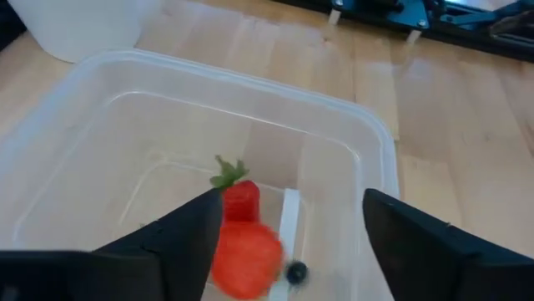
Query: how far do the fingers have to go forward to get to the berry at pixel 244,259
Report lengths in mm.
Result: The berry at pixel 244,259: 16 millimeters.
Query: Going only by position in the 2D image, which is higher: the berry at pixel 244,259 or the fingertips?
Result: In the 2D image, the fingertips appear higher than the berry at pixel 244,259.
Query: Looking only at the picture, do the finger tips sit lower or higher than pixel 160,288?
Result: The finger tips are higher in the picture.
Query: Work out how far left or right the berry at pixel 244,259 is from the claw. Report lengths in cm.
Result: Just about 2.3 centimeters to the left.
